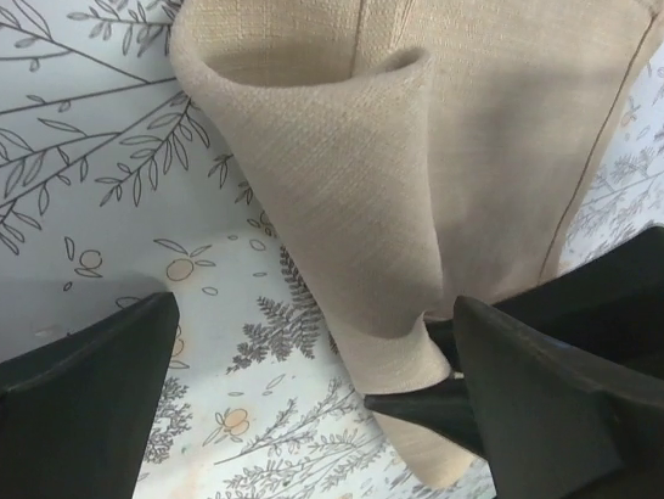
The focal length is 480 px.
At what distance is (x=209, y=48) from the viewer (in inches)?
4.54

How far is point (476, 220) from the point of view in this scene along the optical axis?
22.1 centimetres

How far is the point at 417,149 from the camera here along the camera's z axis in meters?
0.121

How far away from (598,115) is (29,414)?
260 mm

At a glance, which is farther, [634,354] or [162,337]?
[634,354]

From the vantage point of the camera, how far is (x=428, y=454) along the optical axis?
24.2 cm

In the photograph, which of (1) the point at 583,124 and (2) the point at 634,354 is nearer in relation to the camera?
(2) the point at 634,354

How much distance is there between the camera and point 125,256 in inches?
5.30

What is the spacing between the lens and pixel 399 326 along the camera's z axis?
0.509ft

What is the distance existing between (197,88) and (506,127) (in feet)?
0.465

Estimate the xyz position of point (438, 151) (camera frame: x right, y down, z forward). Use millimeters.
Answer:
(41, -38, 185)

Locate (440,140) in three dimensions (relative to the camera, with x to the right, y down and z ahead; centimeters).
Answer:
(4.1, -4.1, 18.3)

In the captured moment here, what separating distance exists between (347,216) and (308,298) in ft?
0.233

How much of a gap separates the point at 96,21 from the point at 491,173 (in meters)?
0.163

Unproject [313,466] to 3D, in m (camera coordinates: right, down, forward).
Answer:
(-0.010, 0.113, 0.248)

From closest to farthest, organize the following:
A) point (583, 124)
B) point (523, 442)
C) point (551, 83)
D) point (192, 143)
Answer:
1. point (523, 442)
2. point (192, 143)
3. point (551, 83)
4. point (583, 124)

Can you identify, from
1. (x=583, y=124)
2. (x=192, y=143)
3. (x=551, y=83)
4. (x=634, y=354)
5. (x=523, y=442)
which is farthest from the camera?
(x=583, y=124)

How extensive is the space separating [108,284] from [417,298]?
9.2cm

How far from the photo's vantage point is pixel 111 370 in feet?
0.334

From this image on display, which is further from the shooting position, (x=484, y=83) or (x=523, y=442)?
(x=484, y=83)

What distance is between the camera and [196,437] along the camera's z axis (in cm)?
18.8

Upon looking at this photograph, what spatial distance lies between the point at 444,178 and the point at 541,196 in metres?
0.076

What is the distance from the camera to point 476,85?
17.8 centimetres
